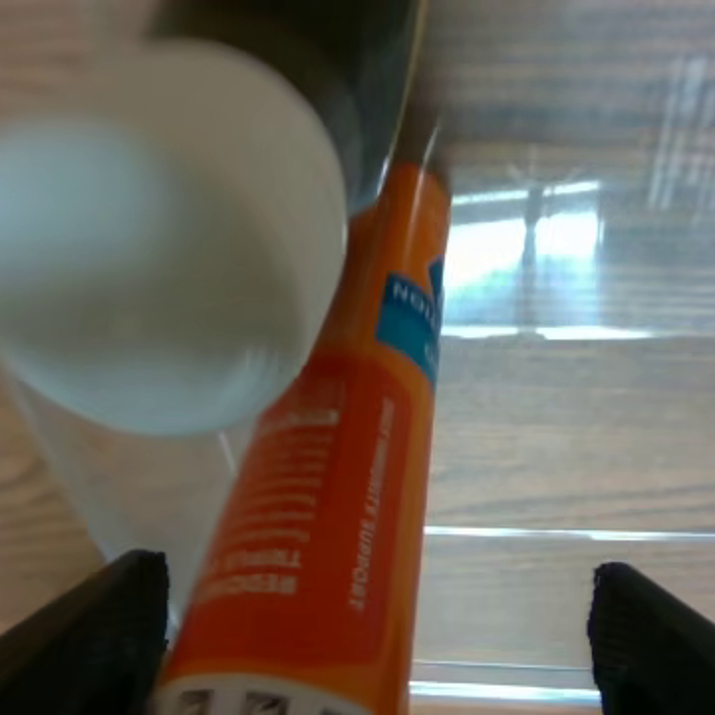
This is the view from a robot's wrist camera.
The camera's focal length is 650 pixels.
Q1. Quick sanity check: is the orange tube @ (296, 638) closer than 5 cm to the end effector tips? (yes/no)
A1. yes

